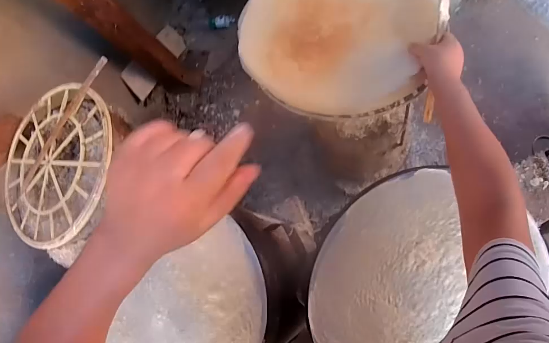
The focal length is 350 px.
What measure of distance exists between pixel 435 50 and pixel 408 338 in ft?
1.36

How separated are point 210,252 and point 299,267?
169mm

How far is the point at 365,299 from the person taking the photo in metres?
0.46

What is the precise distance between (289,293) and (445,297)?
0.33 m

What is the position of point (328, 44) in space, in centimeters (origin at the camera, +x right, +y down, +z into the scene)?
(9.3, -21.4, 55.2)

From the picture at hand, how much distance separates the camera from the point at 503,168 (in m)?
0.32

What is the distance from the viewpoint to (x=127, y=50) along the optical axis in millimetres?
1230

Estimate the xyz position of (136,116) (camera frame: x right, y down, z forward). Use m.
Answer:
(-0.644, -0.264, 1.517)

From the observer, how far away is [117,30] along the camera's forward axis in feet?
3.68

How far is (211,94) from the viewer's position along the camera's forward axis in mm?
1602

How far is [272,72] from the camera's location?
56.6 centimetres

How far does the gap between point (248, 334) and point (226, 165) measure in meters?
0.34

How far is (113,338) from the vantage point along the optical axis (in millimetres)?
535

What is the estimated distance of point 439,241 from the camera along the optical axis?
1.460ft

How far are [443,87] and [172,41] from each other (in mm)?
1524

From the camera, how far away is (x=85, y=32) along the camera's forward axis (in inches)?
42.18

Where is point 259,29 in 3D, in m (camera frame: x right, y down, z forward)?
(-0.025, -0.260, 0.592)
